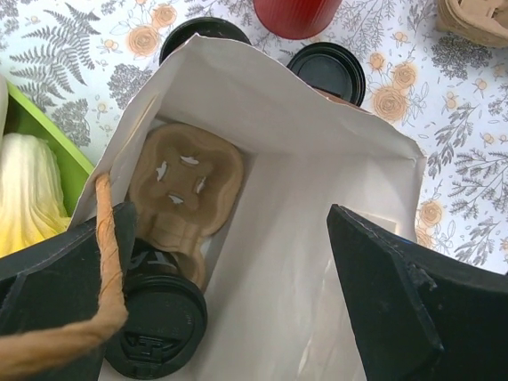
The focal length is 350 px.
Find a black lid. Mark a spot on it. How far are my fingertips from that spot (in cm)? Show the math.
Where the fingertips would meet: at (231, 212), depth: about 14.9 cm
Black lid: at (326, 65), depth: about 39.5 cm
Ahead = object depth - fingertip depth = 39.5 - 14.9 = 24.6 cm
Right of the fingertips: about 10.5 cm
Down from the fingertips: about -13.7 cm
Distance = sqrt(ahead^2 + right^2 + down^2) = sqrt(24.6^2 + 10.5^2 + (-13.7)^2) = 30.1 cm
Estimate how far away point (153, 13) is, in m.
0.43
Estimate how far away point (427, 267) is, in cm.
8.1
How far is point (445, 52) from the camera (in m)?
0.44
